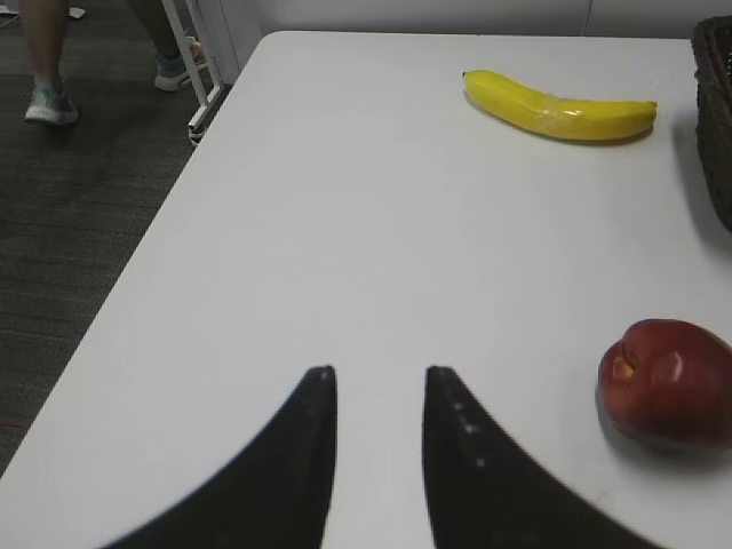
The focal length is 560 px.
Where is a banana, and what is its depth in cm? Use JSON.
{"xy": [562, 106], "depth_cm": 47.0}
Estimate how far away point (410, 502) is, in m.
0.311
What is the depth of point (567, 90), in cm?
53.0
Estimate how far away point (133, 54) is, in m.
2.027
